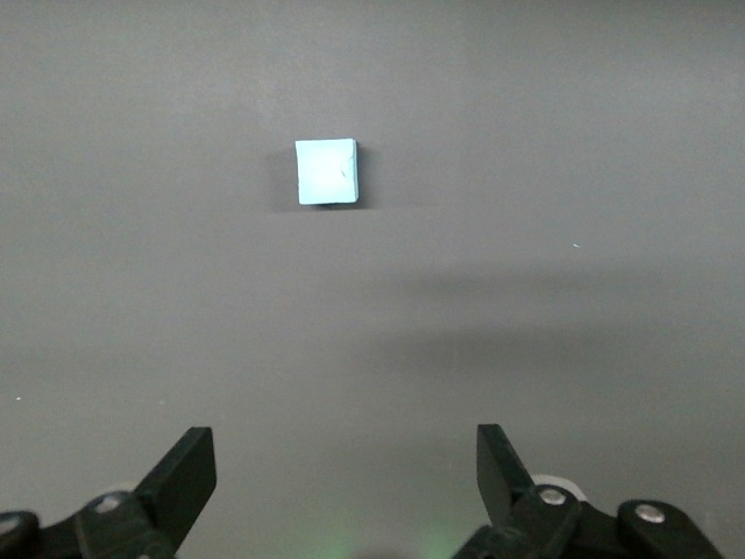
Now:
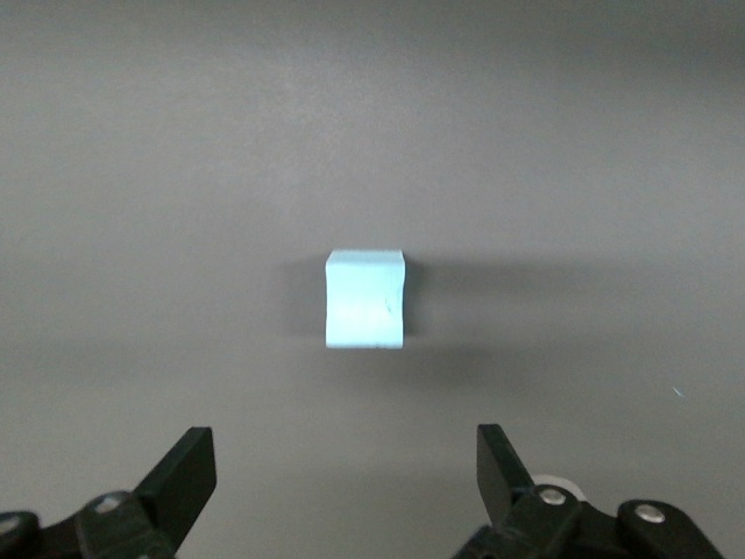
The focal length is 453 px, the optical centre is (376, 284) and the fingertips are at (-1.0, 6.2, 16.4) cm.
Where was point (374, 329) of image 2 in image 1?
[334, 190]
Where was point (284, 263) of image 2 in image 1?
[264, 155]
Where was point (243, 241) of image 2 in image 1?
[233, 139]
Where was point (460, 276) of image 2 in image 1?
[401, 157]
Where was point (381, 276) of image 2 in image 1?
[336, 150]
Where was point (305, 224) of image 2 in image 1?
[280, 122]
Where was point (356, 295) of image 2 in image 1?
[319, 165]
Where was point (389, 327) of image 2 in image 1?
[345, 188]
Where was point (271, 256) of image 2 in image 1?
[255, 150]
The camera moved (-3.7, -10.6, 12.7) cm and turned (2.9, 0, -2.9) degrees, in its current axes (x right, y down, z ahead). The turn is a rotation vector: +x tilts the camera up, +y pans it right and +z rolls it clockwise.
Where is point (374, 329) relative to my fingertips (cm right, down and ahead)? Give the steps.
Match in image 1: (334, 190)
Lens distortion: small
With the camera's turn undone = (334, 190) rotated by (-2.9, 0, 2.9) degrees = (339, 212)
Parallax in y = 212 - 329 = -117 px
Pixels from centre = 212 - 284 = -72 px
Depth = (focal length * move down - pixels from centre * move ahead) / parallax = (453 * (-10.6) - (-72) * 12.7) / (-117) = (-4801.8 - (-914.4)) / (-117) = -3887.4 / (-117) = 33.2 cm
Right of the camera = (x - centre x) * depth / focal length = (374 - 376) * 33.2 / 453 = -0.1 cm
Down from the camera = (y - centre y) * depth / focal length = (329 - 284) * 33.2 / 453 = 3.3 cm
From the fingertips = (right, down, depth) - fingertips = (-0.1, 3.3, 33.2) - (-1.0, 6.2, 16.4) = (0.9, -2.9, 16.8) cm
Is that point where the fingertips would close? no
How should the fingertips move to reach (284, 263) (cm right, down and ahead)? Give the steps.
Match in image 1: (264, 155)
Lens distortion: small
With the camera's turn undone = (264, 155) rotated by (-2.9, 0, 2.9) degrees = (271, 174)
Parallax in y = 174 - 263 = -89 px
Pixels from centre = 174 - 284 = -110 px
Depth = (focal length * move down - pixels from centre * move ahead) / parallax = (453 * (-10.6) - (-110) * 12.7) / (-89) = (-4801.8 - (-1397)) / (-89) = -3404.8 / (-89) = 38.3 cm
Right of the camera = (x - centre x) * depth / focal length = (284 - 376) * 38.3 / 453 = -7.8 cm
Down from the camera = (y - centre y) * depth / focal length = (263 - 284) * 38.3 / 453 = -1.8 cm
From the fingertips = (right, down, depth) - fingertips = (-7.8, -1.8, 38.3) - (-1.0, 6.2, 16.4) = (-6.8, -8.0, 21.9) cm
Is that point where the fingertips would close? no
